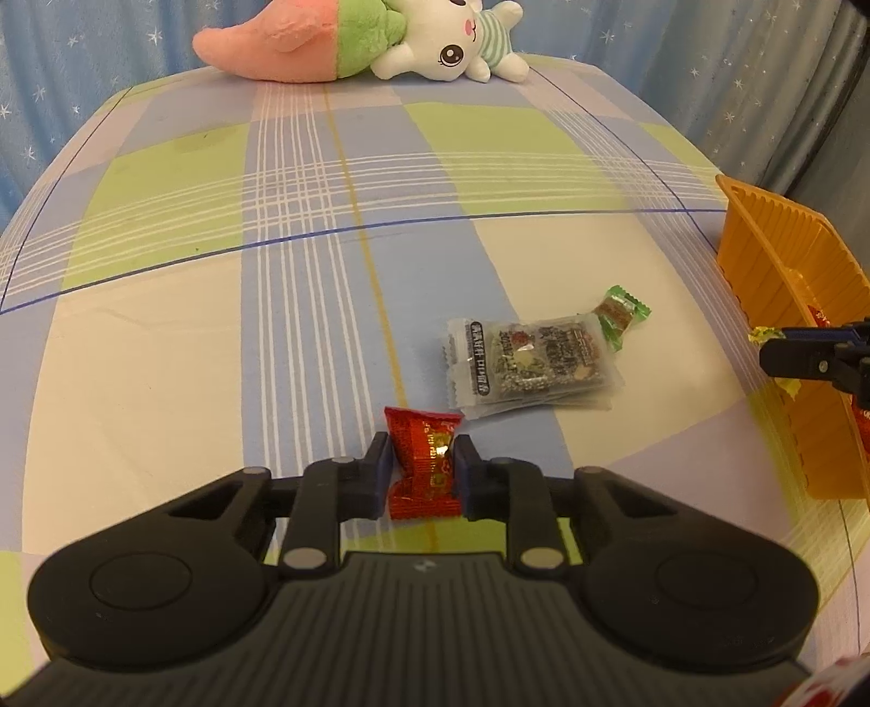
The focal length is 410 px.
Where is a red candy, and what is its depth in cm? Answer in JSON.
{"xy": [426, 467], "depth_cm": 14.3}
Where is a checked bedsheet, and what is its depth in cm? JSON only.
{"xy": [162, 338], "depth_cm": 19.0}
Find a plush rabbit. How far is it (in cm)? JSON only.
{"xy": [457, 43], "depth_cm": 34.3}
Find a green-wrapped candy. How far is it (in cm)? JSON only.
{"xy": [620, 315], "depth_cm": 21.0}
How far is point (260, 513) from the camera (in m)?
0.082
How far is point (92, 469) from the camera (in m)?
0.146
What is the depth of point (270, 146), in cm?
29.1
